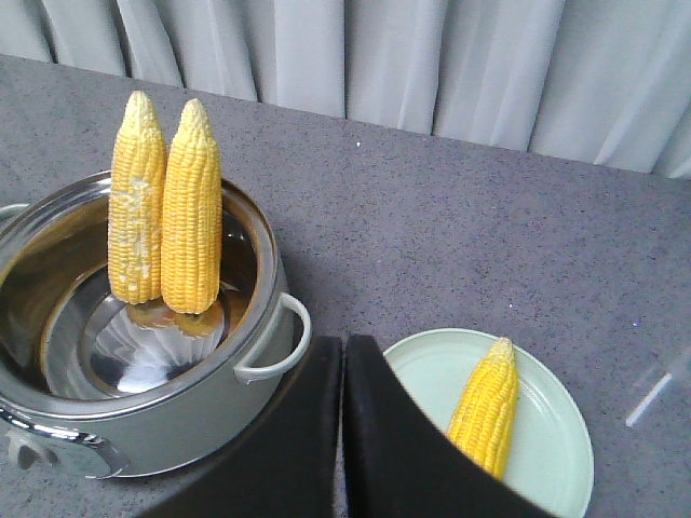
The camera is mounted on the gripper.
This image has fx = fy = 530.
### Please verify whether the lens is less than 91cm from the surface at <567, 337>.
yes

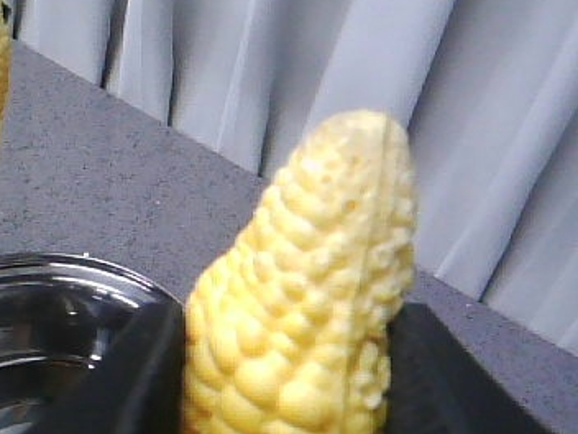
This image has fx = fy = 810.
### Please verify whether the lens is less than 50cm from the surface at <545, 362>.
no

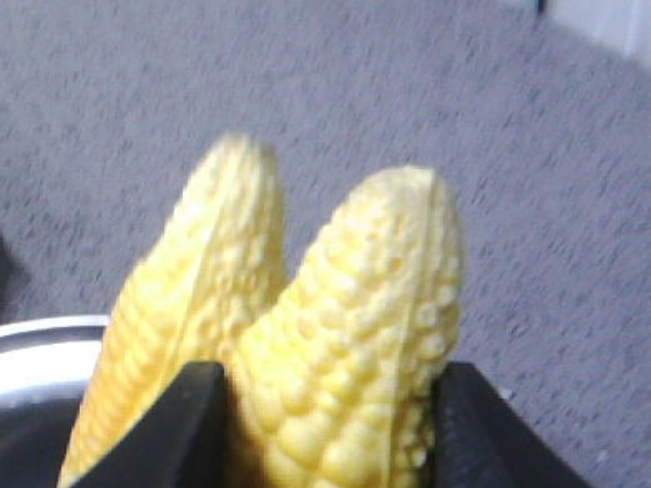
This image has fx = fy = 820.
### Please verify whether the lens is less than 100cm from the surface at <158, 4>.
yes

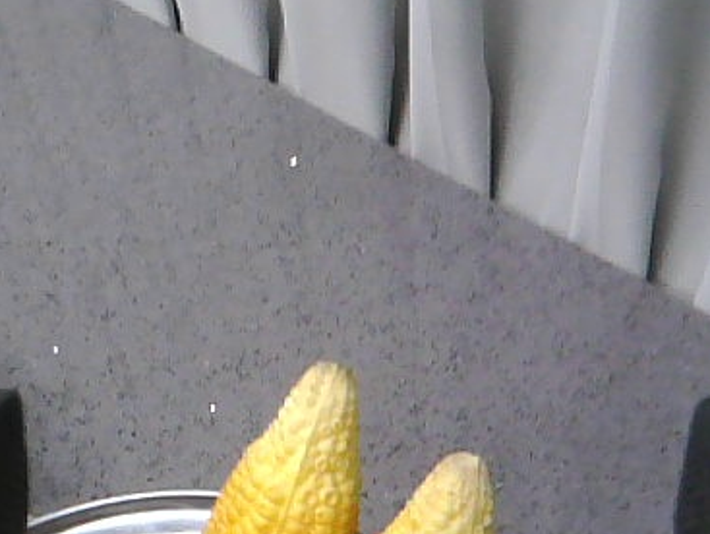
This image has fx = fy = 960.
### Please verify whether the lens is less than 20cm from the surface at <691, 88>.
no

